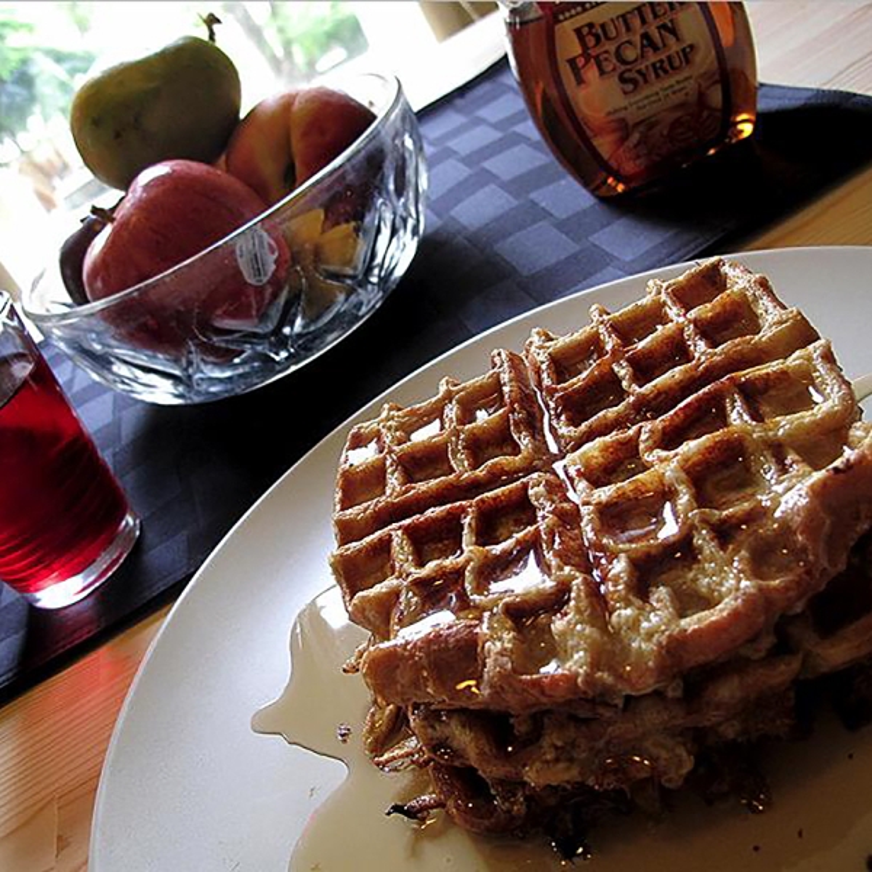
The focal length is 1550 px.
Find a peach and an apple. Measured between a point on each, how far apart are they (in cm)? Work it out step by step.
Peach: pixel (294, 138), depth ≈ 73.3 cm
Apple: pixel (176, 239), depth ≈ 69.0 cm
Gap across the image ≈ 7.2 cm
Depth gap = 73.3 − 69.0 = 4.3 cm
Total distance = √(gap across the image² + depth gap²) = √(7.2² + 4.3²) = 8.4 cm
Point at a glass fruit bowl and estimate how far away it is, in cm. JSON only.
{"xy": [260, 278], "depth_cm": 67.6}
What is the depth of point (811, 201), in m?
0.668
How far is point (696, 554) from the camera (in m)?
0.466
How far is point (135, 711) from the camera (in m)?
0.567
